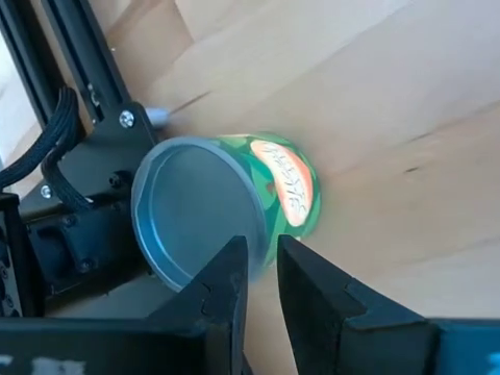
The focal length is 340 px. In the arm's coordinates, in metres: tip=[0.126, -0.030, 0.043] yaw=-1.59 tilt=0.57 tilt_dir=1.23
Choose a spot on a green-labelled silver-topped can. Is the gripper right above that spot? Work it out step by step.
Green-labelled silver-topped can: pixel (225, 186)
Where the gripper would land: (298, 222)
Error right in the picture ~ -0.023 m
Error up in the picture ~ 0.016 m
Picture right, in the arm's axes = (cos(yaw), sin(yaw)) = (cos(-1.59), sin(-1.59)) = (-0.019, -1.000)
Picture up, in the arm's axes = (-sin(yaw), cos(yaw)) = (1.000, -0.019)
Move = error right * picture right + error up * picture up = -0.023 * (-0.019, -1.000) + 0.016 * (1.000, -0.019) = (0.016, 0.023) m
Goal = tip + move = (0.126, -0.030) + (0.016, 0.023) = (0.142, -0.007) m
Distance to move = sqrt(0.016**2 + 0.023**2) = 0.028 m
Lined up (within 0.02 m)? 0.028 >= 0.02, so no
